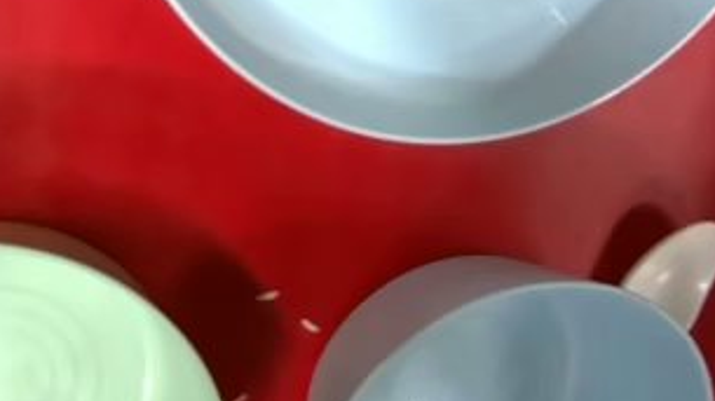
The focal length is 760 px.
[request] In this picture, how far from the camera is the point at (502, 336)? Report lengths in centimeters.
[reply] About 25.4 centimeters.
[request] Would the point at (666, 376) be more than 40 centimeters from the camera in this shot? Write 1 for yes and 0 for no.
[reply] 0
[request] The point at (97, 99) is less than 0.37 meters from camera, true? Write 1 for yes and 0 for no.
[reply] 1
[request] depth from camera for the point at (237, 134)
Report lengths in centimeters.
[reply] Maybe 20.8 centimeters.
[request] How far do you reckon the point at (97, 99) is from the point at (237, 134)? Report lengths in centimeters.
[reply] Around 3.9 centimeters, point to point.
